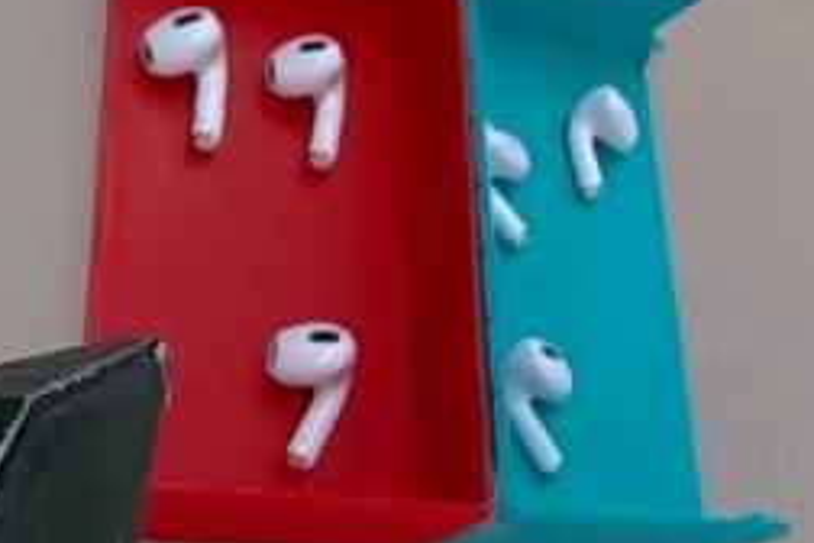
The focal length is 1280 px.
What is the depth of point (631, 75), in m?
0.353
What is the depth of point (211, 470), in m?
0.252
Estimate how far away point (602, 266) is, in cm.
32.1
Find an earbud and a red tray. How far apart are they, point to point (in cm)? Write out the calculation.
Earbud: pixel (305, 357), depth ≈ 26.0 cm
Red tray: pixel (240, 244), depth ≈ 27.6 cm
Gap in the image plane ≈ 2.9 cm
Depth gap = 27.6 - 26.0 = 1.6 cm
Total distance = √(gap in the image plane² + depth gap²) = √(2.9² + 1.6²) = 3.3 cm
